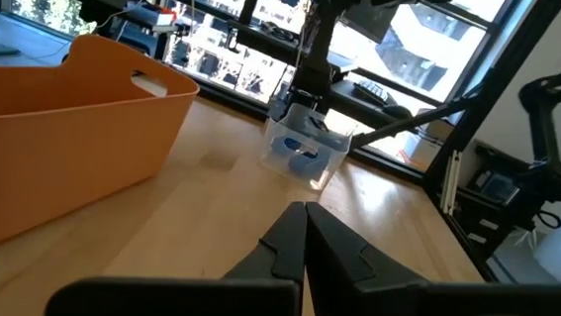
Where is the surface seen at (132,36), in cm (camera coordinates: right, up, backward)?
(-108.0, 88.5, -230.2)

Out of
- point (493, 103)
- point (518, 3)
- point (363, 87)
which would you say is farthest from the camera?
point (518, 3)

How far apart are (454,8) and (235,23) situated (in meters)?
2.971

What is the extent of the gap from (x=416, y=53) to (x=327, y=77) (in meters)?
3.211

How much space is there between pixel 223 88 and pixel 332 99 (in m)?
0.491

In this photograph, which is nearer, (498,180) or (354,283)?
(354,283)

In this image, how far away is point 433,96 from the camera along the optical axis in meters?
3.583

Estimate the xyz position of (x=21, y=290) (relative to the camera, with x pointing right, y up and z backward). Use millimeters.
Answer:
(-193, -99, -231)

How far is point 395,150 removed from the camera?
90.1 centimetres

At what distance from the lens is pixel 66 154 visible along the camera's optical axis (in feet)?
0.843

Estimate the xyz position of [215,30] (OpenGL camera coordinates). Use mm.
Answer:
(-646, 1259, -3152)

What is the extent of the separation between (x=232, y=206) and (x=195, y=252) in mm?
108

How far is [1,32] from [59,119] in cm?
416.7

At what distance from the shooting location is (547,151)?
0.792m

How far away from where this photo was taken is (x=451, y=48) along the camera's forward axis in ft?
11.072

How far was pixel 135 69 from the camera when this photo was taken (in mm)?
442

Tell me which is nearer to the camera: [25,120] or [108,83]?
[25,120]

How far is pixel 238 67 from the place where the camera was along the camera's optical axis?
315.8cm

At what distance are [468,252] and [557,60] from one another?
3429 millimetres

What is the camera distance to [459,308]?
0.114 ft

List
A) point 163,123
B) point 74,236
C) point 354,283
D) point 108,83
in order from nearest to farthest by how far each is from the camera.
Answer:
point 354,283 → point 74,236 → point 163,123 → point 108,83

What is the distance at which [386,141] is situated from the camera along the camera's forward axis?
908 mm

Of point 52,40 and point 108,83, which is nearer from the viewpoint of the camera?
point 108,83
